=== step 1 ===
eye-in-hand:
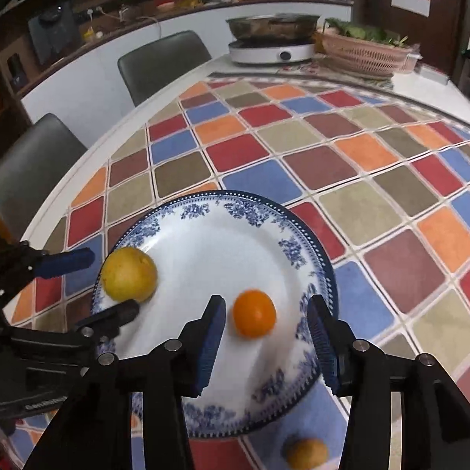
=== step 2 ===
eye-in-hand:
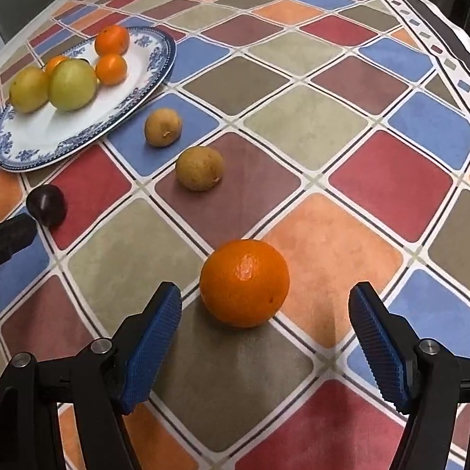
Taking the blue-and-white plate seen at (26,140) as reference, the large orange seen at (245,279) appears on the right side in the photo.
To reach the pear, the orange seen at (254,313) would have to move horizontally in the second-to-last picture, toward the left.
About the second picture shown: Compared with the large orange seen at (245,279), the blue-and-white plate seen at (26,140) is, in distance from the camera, farther.
